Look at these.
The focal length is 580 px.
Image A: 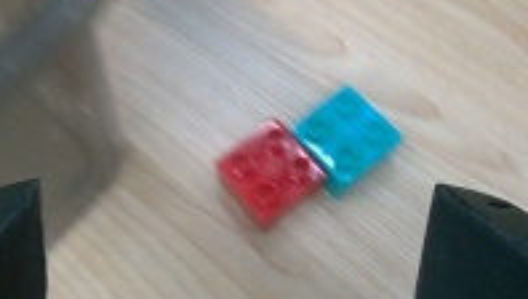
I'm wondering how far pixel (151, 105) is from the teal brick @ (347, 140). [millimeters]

A string stretched from the teal brick @ (347, 140) to pixel (151, 105) would measure 89 millimetres.

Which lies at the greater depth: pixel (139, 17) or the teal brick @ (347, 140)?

For pixel (139, 17) versus the teal brick @ (347, 140), the deeper object is pixel (139, 17).

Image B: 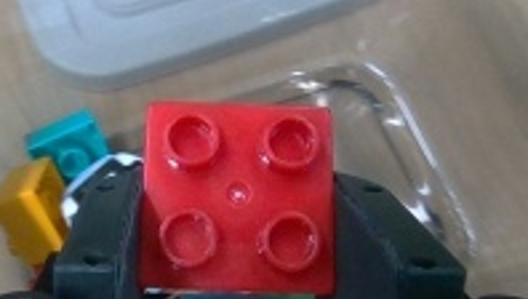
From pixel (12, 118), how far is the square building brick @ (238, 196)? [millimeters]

Between pixel (12, 118) and the square building brick @ (238, 196), the distance is 218 millimetres.

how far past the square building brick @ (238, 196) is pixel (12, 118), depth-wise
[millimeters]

The depth gap between the square building brick @ (238, 196) and the farther pixel (12, 118) is 179 millimetres.

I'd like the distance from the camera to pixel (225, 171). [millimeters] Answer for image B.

Pixel (225, 171) lies at roughly 101 millimetres from the camera.

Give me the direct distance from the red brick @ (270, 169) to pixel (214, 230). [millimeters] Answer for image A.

Pixel (214, 230) lies at a distance from the red brick @ (270, 169) of about 35 millimetres.

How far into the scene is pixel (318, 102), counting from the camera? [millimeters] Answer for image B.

Pixel (318, 102) has a depth from the camera of 302 millimetres.

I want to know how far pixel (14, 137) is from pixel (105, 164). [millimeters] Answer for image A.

The estimated distance from pixel (105, 164) to pixel (14, 137) is 46 millimetres.

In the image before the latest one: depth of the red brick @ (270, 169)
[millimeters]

The depth of the red brick @ (270, 169) is 231 millimetres.

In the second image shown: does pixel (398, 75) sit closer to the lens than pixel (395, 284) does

nope

